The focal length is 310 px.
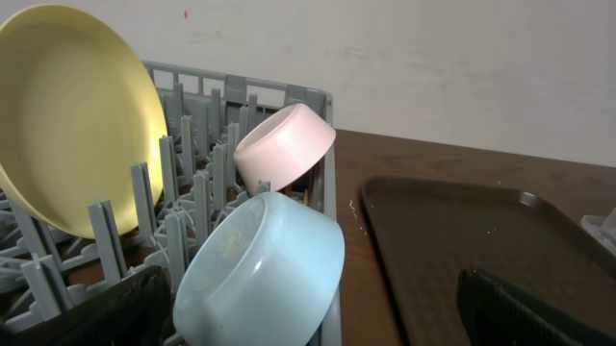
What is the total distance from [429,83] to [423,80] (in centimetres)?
1.5

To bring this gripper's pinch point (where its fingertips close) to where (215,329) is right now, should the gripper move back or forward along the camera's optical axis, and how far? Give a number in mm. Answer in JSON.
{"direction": "forward", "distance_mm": 53}

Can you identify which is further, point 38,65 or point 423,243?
point 423,243

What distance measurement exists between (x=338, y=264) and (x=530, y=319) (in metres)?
0.11

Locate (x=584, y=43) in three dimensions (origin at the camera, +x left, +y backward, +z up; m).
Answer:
(-0.474, -0.535, 0.225)

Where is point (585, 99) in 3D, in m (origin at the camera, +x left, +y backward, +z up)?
(-0.520, -0.584, 0.140)

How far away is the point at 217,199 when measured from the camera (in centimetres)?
32.5

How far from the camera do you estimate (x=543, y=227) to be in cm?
42.6

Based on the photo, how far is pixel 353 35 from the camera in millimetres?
531

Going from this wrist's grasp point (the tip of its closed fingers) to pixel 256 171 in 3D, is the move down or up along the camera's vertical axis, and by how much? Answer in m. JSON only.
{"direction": "up", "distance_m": 0.036}

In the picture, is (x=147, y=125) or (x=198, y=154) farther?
(x=198, y=154)

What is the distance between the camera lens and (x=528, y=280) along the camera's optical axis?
0.34 m

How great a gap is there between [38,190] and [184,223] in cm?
10.7

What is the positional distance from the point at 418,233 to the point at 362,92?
30.6 centimetres

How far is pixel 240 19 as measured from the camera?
52.0cm

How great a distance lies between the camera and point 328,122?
1.241ft

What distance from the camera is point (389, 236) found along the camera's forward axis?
0.36m

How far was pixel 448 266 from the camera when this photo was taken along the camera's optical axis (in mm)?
335

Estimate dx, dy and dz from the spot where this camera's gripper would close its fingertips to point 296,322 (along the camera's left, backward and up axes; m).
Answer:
(0.005, -0.055, -0.038)

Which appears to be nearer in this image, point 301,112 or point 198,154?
point 301,112

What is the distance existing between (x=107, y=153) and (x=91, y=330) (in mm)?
269

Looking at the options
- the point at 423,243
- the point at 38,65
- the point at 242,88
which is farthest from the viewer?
the point at 242,88

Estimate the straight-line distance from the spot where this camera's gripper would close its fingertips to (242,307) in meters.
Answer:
0.07

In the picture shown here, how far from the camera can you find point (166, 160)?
307 mm

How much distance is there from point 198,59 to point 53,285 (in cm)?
46.4

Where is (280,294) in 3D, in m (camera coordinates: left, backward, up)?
(0.014, -0.151, -0.059)

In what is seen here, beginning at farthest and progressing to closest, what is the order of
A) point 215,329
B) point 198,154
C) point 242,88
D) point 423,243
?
point 242,88, point 198,154, point 423,243, point 215,329
